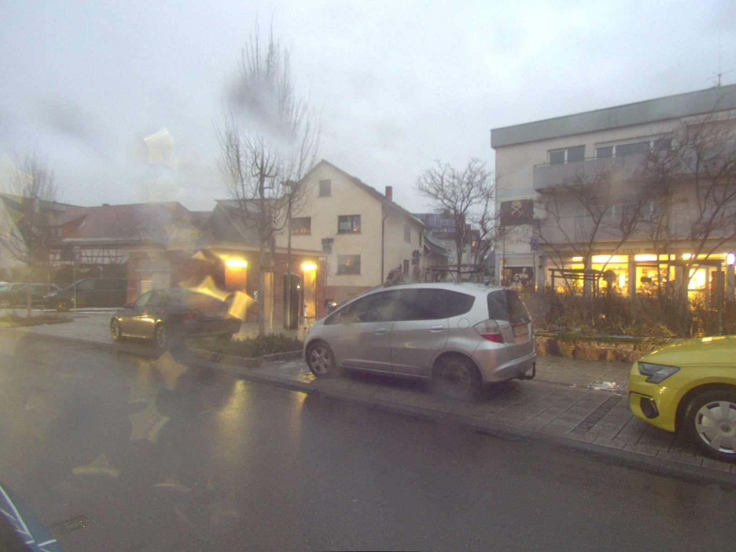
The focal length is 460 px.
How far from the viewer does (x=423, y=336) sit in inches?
242

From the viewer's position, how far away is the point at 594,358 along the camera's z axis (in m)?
8.57

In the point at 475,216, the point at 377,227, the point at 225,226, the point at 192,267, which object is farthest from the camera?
the point at 225,226

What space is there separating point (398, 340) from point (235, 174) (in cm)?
578

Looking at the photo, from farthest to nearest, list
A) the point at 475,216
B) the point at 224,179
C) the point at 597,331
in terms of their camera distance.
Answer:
the point at 475,216
the point at 224,179
the point at 597,331

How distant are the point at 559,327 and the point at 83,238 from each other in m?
55.9

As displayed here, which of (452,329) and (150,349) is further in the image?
(150,349)

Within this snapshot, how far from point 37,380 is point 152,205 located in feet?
165

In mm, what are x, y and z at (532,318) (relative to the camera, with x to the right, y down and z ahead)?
(2241, 559, 6210)

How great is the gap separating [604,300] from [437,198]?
478cm

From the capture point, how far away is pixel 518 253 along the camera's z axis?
26.1 meters

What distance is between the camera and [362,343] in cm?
681

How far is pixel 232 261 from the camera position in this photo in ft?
58.0

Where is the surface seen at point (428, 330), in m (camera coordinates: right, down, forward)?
(0.82, 0.71, 6.13)

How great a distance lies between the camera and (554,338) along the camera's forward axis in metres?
8.98

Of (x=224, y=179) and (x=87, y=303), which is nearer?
(x=224, y=179)

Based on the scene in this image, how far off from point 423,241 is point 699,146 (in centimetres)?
3384

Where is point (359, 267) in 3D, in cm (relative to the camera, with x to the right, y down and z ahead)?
(-59, -52, 3112)

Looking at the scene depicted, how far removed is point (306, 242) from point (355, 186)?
17.0 ft

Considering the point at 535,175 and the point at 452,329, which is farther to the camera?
the point at 535,175

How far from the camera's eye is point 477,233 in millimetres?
12587

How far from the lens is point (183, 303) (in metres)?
10.6

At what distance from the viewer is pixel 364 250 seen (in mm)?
30784
